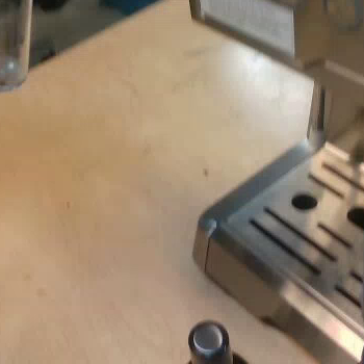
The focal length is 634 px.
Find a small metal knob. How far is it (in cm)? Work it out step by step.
Pixel: (209, 341)
Opposite edges: (188, 342), (229, 342)
Apparent span = 229 - 188 = 41 px
Real span: about 2.4 cm
Distance from the camera = focal length * real span / apparent span = 634 * 2.4 / 41 = 37.1 cm
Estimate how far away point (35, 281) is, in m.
0.521
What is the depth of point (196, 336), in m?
0.384
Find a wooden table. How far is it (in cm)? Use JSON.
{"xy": [82, 177], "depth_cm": 60.5}
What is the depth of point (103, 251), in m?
0.534
